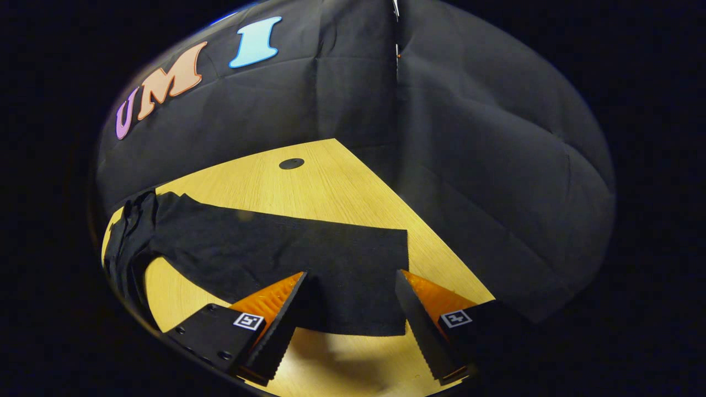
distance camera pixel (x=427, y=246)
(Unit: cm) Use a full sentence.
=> Pixel (x=427, y=246) lies at roughly 18.1 cm from the camera.
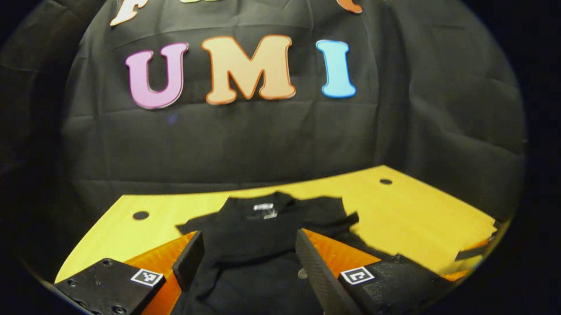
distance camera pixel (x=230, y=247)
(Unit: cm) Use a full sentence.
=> Pixel (x=230, y=247) lies at roughly 27.6 cm from the camera.
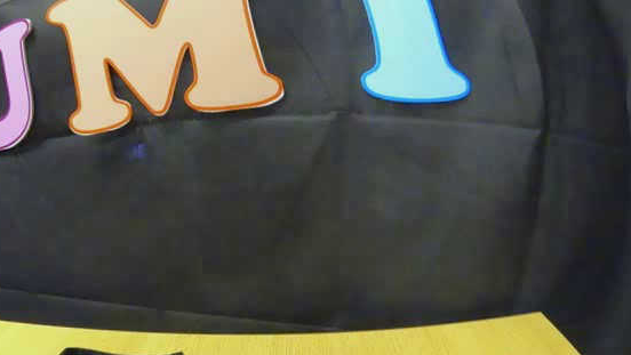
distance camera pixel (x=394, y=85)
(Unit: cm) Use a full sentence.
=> Pixel (x=394, y=85) lies at roughly 53.6 cm from the camera.
